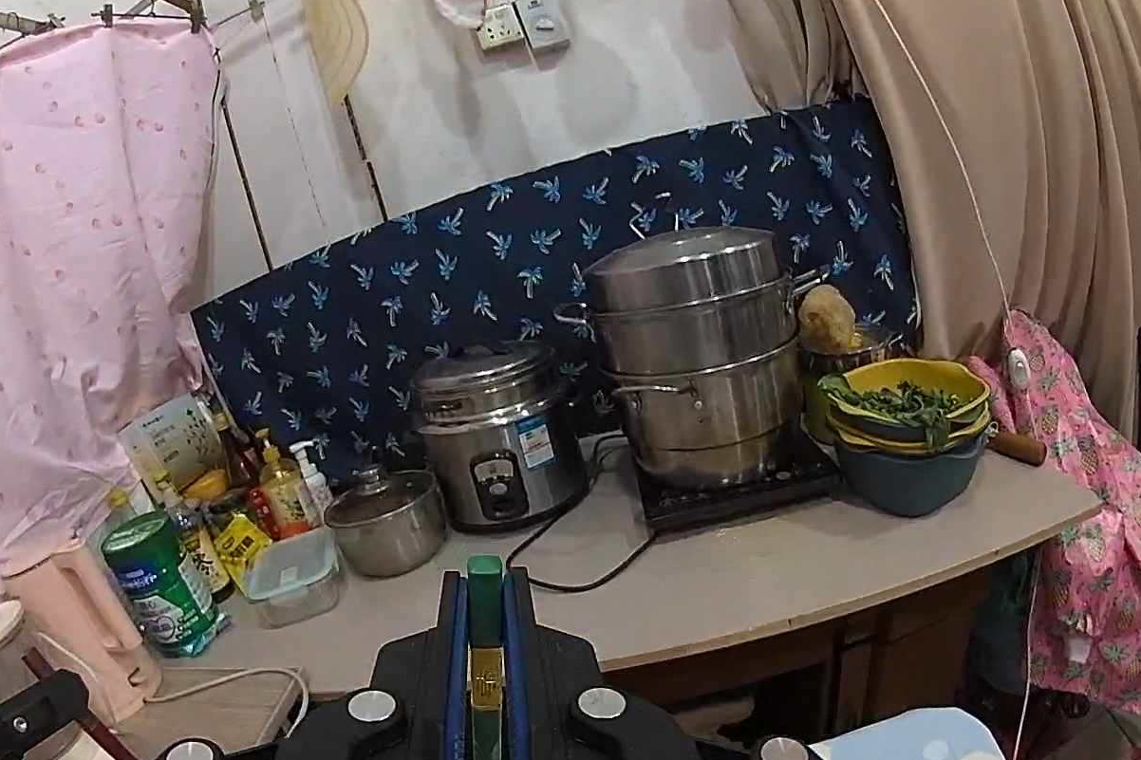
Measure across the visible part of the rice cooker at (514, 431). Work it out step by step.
Actual size ≈ 22.4 cm
Opposite edges: (426, 451), (570, 419)
Size in pixels = sqrt((570 - 426)^2 + (451 - 419)^2) = 148 px
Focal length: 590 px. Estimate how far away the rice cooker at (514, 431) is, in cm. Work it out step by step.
Depth = focal length * actual size / size in pixels = 590 * 22.4 / 148 = 89.3 cm
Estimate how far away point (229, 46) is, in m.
1.02
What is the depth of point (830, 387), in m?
0.69
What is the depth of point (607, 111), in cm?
100.8
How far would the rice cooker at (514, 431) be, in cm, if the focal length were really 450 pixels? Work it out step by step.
Depth = focal length * actual size / size in pixels = 450 * 22.4 / 148 = 68.1 cm
